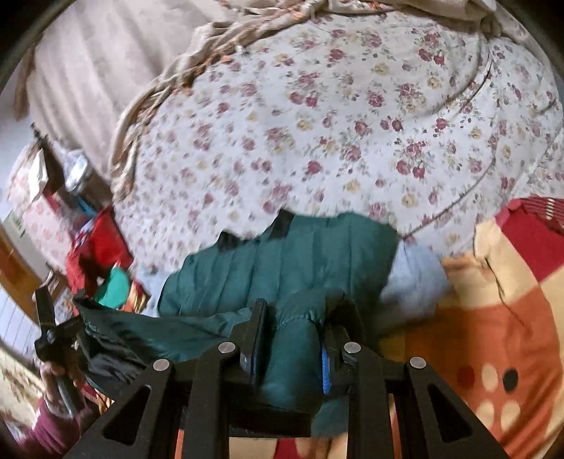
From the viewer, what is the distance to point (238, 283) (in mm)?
325

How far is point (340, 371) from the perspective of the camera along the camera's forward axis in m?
0.07

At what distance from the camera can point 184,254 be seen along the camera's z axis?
576mm

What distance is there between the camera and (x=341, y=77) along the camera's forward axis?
0.910 ft

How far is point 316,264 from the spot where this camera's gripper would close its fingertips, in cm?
16.4

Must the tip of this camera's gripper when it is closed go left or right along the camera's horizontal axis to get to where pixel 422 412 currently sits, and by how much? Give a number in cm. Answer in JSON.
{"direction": "right", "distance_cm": 4.1}

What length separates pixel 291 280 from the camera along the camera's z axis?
0.959 ft

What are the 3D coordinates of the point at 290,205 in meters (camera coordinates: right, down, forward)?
(0.012, -0.084, 0.401)

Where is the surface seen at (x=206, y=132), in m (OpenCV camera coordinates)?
(-0.178, -0.267, 0.420)

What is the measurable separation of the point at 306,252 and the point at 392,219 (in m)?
0.16

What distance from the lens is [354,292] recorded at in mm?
239

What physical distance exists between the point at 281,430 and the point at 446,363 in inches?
9.75

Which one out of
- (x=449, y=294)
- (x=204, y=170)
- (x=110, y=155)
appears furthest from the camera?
(x=110, y=155)

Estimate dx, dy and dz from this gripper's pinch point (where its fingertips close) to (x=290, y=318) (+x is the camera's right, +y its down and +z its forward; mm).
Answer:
(2, -4, -29)

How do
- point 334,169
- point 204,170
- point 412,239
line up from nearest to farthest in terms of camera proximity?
point 412,239, point 334,169, point 204,170

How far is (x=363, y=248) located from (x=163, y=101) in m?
0.64

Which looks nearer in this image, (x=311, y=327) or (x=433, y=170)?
(x=311, y=327)

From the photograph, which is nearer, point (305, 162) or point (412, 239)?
point (412, 239)

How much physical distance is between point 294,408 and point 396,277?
25.5 cm

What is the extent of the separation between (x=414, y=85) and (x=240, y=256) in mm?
433

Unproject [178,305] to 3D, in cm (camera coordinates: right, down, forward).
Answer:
(-21.2, 11.2, 39.0)

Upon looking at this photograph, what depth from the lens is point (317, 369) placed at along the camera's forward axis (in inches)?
3.13

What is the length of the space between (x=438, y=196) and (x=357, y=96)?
21.5 centimetres

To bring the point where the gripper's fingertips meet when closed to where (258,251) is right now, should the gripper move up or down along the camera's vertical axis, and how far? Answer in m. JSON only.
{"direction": "up", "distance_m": 0.035}

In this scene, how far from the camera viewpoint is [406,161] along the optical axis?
11.69 inches

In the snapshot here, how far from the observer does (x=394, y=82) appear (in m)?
0.25

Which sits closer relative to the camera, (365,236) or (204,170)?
(365,236)
